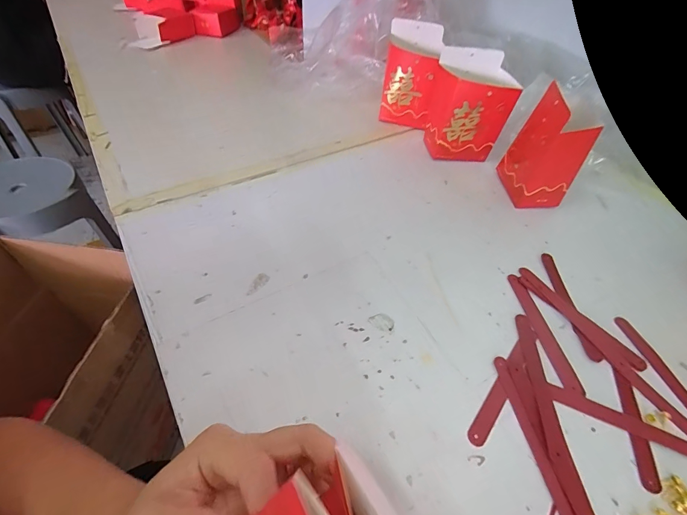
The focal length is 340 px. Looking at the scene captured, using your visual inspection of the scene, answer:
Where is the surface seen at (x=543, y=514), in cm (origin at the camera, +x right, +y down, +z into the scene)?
(14.1, 18.2, 24.0)

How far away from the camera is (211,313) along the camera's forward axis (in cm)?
33.0

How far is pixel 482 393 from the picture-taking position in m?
0.294

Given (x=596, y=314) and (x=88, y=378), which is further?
(x=88, y=378)

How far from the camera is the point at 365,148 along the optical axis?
0.539 meters

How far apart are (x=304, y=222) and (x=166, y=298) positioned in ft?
0.565

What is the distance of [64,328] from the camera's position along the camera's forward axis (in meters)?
0.869

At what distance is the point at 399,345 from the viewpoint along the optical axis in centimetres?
31.9

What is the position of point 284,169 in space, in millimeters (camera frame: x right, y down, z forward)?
(-83, -124, 487)

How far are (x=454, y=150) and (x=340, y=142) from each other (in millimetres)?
172

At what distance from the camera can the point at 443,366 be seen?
1.016 ft

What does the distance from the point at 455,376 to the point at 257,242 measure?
0.250 meters

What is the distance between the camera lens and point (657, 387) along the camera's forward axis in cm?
30.6

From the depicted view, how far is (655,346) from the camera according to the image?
0.336 m

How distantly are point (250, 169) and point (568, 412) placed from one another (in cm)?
45.3

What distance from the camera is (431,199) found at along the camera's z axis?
46.4 centimetres

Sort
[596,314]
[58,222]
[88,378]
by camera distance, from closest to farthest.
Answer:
1. [596,314]
2. [88,378]
3. [58,222]

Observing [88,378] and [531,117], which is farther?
[88,378]

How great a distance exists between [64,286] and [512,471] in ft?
3.256

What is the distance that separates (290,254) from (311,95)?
376 millimetres

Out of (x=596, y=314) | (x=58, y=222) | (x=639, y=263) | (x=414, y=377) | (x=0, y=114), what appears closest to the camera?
(x=414, y=377)

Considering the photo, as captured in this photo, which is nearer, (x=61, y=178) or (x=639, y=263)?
(x=639, y=263)

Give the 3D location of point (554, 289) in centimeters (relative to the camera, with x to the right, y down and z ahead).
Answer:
(23.1, 3.5, 37.4)
